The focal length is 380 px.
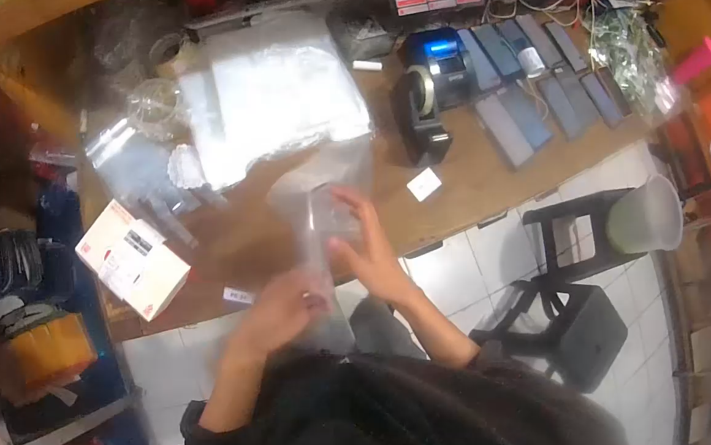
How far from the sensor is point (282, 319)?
418 millimetres

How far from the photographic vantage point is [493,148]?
0.745 meters

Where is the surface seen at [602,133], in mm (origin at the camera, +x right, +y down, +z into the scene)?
(658, -204, 823)

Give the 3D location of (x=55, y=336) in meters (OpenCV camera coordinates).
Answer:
(-1.037, 0.456, 0.988)

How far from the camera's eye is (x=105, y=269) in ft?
1.584

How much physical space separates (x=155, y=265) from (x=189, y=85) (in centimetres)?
33.3

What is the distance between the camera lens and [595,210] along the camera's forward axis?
1199 mm

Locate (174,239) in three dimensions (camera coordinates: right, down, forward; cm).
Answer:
(-30.0, 3.5, 58.1)

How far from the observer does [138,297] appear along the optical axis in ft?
1.605

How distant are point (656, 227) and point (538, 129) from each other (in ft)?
2.700

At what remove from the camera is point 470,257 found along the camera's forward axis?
1626mm

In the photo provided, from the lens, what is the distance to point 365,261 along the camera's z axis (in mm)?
421

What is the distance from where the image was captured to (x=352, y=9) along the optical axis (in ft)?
2.287

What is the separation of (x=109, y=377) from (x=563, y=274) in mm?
1822

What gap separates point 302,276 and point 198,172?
0.318 m

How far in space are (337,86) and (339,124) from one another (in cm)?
6.9

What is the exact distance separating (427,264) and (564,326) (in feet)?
2.261

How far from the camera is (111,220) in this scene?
498 mm
